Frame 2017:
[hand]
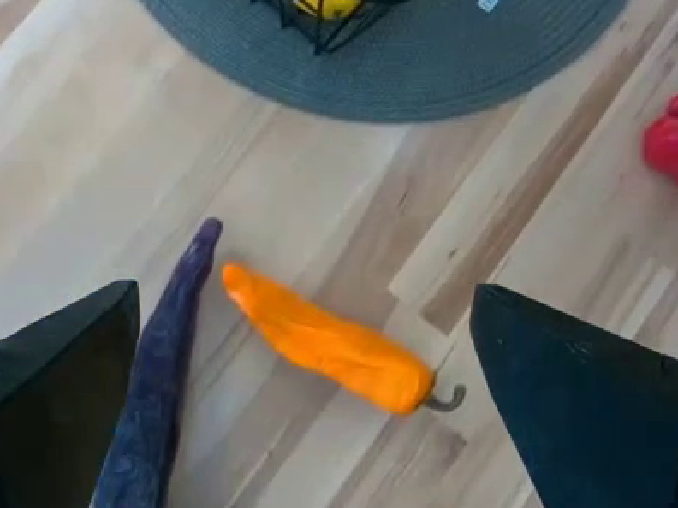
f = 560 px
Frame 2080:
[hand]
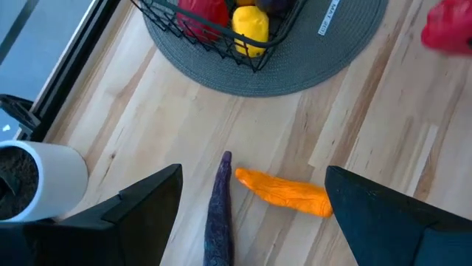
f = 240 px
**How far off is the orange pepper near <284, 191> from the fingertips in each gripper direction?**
Right 0.04m, down 0.10m, forward 0.15m.

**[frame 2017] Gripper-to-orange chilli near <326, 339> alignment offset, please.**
Right 0.02m, down 0.10m.

